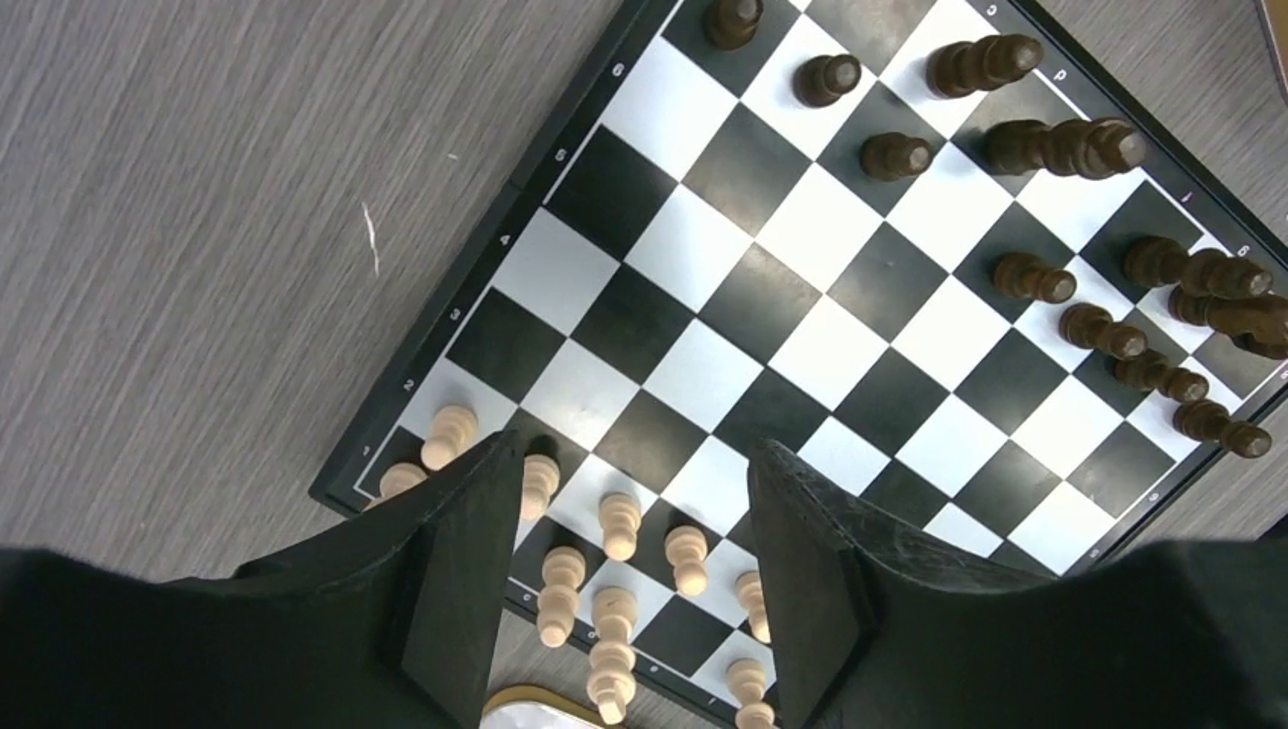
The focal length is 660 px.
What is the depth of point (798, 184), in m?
0.217
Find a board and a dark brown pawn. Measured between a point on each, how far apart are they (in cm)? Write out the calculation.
Board: pixel (708, 295), depth ~ 22.7 cm
Dark brown pawn: pixel (1025, 277), depth ~ 21.6 cm
Difference across the image ~ 10.4 cm
Depth difference = 22.7 - 21.6 = 1.1 cm
Straight-line distance = sqrt(difference across the image**2 + depth difference**2) = sqrt(10.4**2 + 1.1**2) = 10.5 cm
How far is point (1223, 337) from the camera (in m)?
0.239
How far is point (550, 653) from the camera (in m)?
0.293
